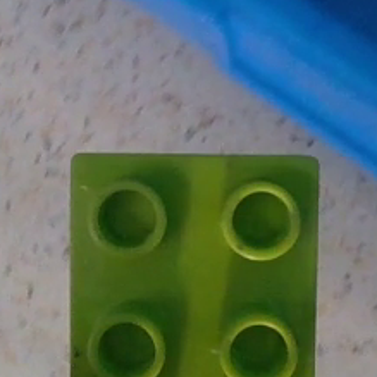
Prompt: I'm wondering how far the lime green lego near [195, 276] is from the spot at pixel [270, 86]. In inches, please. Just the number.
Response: 3

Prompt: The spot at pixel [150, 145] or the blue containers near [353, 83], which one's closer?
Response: blue containers near [353, 83]

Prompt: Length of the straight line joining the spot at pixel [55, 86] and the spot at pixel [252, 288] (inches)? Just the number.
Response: 5

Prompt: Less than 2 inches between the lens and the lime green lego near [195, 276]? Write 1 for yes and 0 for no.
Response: 0

